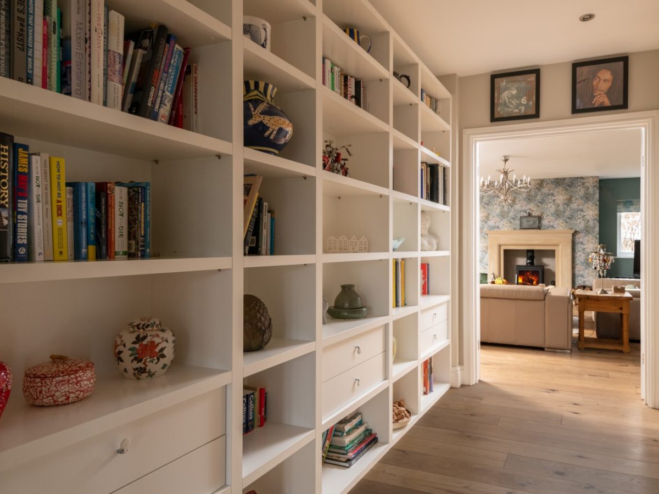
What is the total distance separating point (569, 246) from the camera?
30.0ft

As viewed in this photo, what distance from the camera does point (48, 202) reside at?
3.89 feet

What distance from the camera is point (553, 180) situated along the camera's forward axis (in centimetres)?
945

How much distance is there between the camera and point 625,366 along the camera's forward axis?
4376 millimetres

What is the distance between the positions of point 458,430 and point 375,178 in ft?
5.20

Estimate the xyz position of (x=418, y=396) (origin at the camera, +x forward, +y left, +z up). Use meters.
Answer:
(3.13, -0.57, -0.96)

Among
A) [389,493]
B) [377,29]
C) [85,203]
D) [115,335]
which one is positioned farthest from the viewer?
[377,29]

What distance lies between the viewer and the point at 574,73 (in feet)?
11.6

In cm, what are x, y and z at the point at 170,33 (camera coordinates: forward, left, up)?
(145, 45, 60)

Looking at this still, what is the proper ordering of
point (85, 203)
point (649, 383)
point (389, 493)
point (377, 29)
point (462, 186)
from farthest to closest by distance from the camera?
point (462, 186)
point (649, 383)
point (377, 29)
point (389, 493)
point (85, 203)

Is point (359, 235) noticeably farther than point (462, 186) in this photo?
No

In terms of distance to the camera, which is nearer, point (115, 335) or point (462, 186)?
point (115, 335)

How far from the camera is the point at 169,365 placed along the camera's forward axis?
1590mm

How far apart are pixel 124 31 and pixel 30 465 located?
3.81ft

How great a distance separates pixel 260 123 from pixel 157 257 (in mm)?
569

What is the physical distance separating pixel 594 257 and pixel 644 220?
218 inches

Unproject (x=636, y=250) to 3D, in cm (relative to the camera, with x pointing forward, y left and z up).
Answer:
(863, -562, -7)

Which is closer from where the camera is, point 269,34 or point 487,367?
point 269,34

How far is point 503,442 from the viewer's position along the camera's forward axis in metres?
2.72

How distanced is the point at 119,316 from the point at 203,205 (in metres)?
0.43

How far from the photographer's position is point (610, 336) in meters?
5.39

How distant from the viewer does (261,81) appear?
6.14ft

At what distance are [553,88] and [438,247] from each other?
58.8 inches
